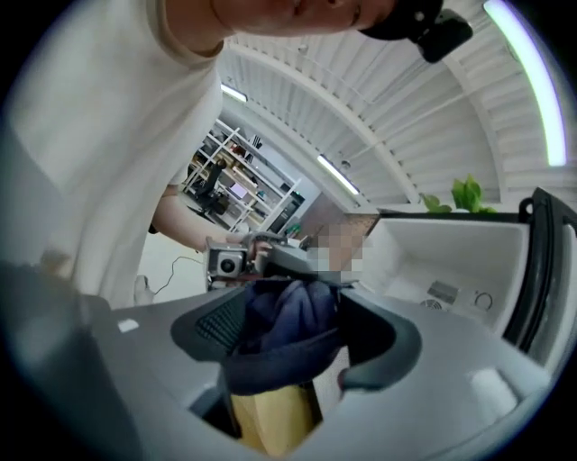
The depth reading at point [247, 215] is 2.8 m.
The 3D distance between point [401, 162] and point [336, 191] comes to 2.0 m.
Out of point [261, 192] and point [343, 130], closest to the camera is point [343, 130].
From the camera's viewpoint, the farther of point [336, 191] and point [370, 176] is point [336, 191].
